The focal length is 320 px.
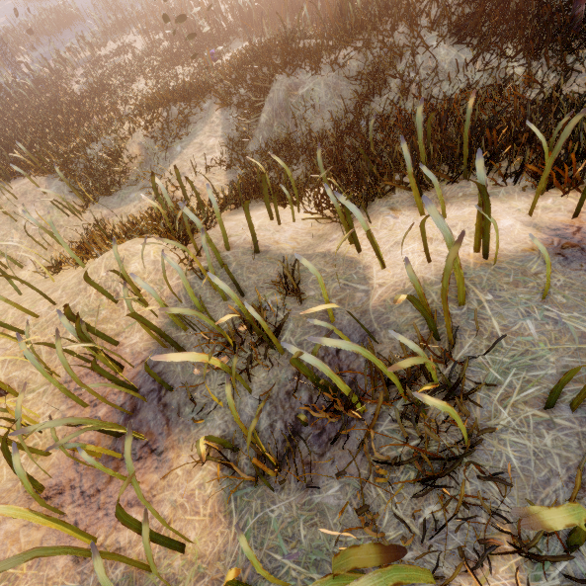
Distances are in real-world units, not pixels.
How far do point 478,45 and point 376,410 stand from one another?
690 centimetres

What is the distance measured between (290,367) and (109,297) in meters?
2.89

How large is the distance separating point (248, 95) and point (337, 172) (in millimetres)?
4651

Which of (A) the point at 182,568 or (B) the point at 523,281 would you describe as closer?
(A) the point at 182,568

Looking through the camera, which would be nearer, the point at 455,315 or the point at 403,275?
the point at 455,315

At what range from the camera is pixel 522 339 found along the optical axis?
225 cm

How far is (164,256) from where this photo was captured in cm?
367

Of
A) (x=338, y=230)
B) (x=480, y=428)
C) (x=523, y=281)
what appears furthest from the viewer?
(x=338, y=230)

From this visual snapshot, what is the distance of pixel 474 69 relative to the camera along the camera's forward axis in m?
5.72

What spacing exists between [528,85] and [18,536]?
8.51m

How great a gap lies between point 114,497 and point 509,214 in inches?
180

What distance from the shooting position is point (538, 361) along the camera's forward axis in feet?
6.91

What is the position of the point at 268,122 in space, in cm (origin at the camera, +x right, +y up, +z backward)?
(-57, 402, -757)

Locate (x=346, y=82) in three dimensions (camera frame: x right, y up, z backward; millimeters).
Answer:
(1163, 4536, -6939)

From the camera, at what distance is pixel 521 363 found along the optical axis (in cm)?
214

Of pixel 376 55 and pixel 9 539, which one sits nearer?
pixel 9 539

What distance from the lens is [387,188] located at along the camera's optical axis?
4684mm

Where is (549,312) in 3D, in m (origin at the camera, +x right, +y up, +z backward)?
(1.90, -0.15, -2.31)

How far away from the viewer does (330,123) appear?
698 centimetres

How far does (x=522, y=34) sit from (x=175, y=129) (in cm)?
805

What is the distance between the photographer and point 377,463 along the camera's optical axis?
215 cm

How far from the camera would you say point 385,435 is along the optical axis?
2144 mm

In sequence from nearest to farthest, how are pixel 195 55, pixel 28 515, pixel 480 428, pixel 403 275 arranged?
pixel 480 428
pixel 28 515
pixel 403 275
pixel 195 55
